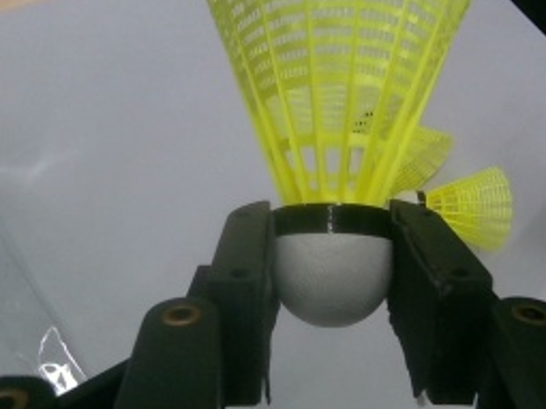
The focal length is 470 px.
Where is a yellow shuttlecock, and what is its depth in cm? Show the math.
Position in the image: (472, 202)
Endpoints: (461, 178), (488, 248)
Span in pixels = √((488 − 461)² + (248 − 178)²) = 75 px
Real span ≈ 5.6 cm
Depth = focal length × real span ÷ span in pixels = 470 × 5.6 ÷ 75 = 35.1 cm
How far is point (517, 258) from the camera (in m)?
0.39
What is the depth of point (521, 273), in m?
0.38
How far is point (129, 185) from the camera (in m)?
0.32
